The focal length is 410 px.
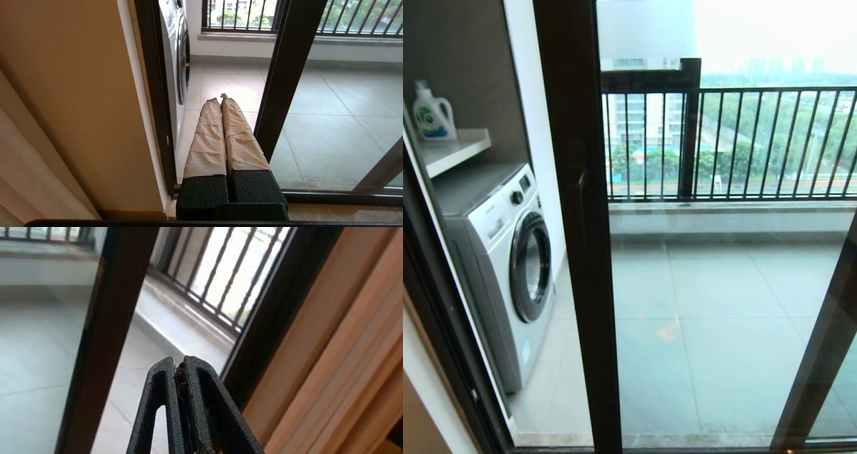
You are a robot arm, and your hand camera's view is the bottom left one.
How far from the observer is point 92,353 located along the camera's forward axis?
66.3cm

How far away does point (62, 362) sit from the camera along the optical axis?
0.67 meters

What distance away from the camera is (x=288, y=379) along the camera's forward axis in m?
1.34

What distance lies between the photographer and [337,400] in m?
1.30

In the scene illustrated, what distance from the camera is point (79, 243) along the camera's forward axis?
1.849ft

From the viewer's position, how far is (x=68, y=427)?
750 mm

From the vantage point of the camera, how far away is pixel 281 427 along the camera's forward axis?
139.3 centimetres

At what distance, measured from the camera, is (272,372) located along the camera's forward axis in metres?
1.36

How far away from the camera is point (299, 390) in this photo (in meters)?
1.34
